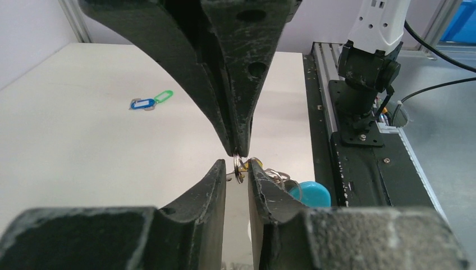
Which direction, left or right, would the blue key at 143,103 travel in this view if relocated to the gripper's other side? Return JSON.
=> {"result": "right"}
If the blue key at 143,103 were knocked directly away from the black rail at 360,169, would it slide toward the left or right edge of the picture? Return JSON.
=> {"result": "left"}
